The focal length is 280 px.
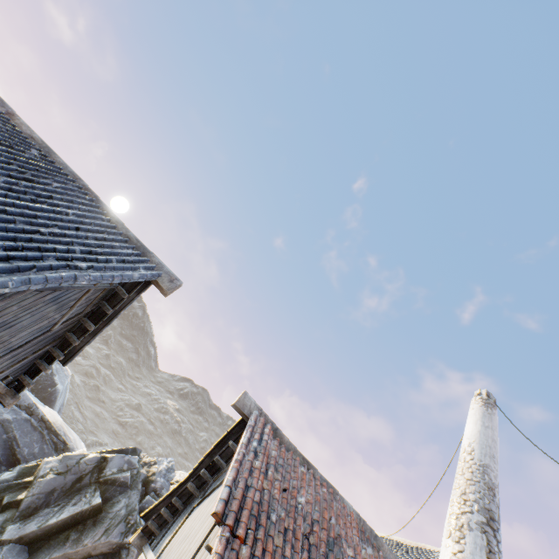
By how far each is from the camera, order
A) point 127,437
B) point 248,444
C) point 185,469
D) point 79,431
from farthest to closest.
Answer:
point 185,469 > point 127,437 > point 79,431 > point 248,444

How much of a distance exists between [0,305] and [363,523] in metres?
7.37

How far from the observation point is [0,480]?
9.54 metres

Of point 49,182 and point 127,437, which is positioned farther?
point 127,437

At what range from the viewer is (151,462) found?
11.9 m

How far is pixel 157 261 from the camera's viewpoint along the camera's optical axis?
5672mm

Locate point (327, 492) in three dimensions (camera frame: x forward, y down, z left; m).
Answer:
(5.66, 4.31, -0.98)

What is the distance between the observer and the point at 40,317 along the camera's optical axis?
4473 mm

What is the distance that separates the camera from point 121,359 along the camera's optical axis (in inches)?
3083

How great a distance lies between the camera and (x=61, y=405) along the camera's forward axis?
2333 cm

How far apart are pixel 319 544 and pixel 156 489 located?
892 cm

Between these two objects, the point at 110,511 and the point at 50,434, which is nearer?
the point at 110,511

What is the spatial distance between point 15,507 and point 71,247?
10309mm

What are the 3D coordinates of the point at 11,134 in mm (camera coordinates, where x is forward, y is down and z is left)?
(5266, -2740, 5043)

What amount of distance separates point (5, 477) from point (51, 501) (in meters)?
2.37

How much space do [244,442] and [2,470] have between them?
12470mm

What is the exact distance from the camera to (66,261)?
3.81 meters

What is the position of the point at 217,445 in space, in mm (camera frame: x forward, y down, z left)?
(5883, 3484, 1296)

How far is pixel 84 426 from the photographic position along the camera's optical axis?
1551 inches

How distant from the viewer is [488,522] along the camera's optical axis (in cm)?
675

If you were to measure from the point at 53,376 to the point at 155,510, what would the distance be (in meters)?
20.7

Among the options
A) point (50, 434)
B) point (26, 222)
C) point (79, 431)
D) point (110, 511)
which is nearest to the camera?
point (26, 222)

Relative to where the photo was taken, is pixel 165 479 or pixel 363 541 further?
pixel 165 479
